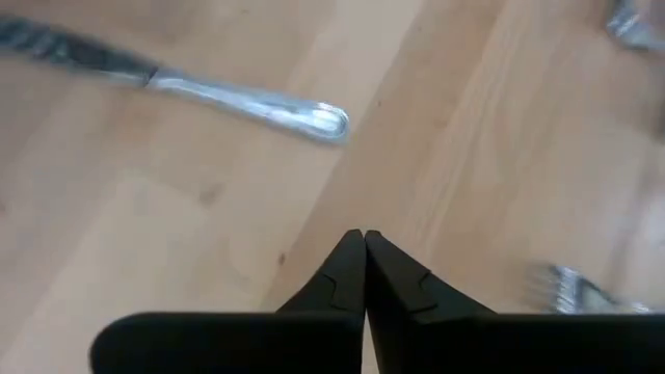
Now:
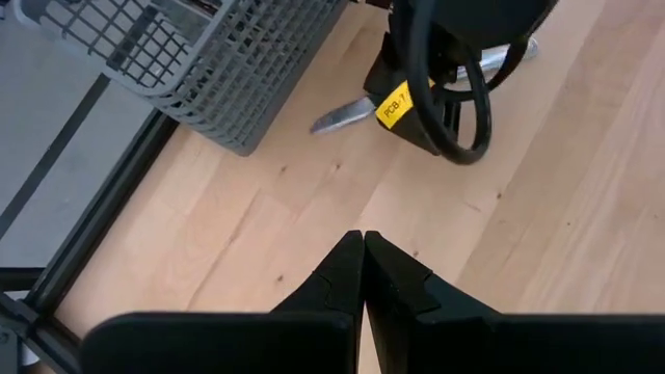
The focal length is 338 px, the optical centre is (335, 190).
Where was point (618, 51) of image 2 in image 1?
[448, 49]
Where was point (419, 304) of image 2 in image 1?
on the gripper
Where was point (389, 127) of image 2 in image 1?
out of view
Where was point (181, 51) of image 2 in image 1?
out of view
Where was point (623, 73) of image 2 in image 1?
[452, 82]
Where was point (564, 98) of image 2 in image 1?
[378, 112]
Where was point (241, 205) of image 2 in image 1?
out of view
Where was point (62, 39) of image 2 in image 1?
out of view
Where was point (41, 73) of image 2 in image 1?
out of view
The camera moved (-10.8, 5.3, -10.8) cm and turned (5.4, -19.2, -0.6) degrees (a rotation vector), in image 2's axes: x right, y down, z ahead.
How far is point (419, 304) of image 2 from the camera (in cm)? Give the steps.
Match in image 1: it moves with the camera, so can't triangulate
Depth by eye ≈ 6.3 cm
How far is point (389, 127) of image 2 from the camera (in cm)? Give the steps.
Match in image 1: out of view, so can't triangulate
Depth by eye ≈ 20.7 cm
